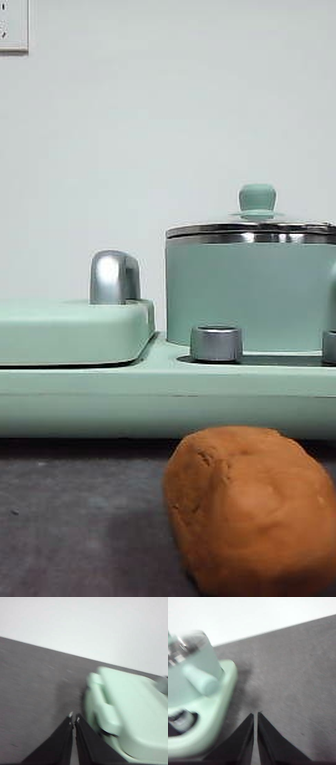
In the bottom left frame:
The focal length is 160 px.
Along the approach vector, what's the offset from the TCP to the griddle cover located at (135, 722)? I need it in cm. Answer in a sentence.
Only counting the approach direction, the griddle cover located at (135, 722) is forward of the fingertip plane by 9.6 centimeters.
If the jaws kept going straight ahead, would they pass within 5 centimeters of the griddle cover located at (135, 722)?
Nope.
